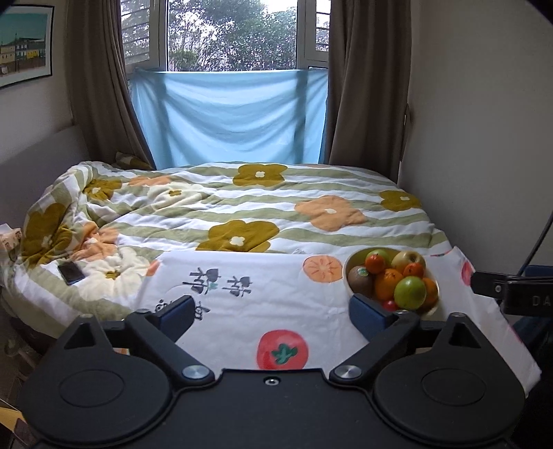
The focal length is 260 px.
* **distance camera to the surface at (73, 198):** 834 mm
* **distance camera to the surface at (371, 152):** 1528 mm
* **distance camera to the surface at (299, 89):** 1453 mm
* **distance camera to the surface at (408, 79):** 1187 mm
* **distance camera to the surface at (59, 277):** 663 mm
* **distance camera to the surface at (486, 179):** 763 mm
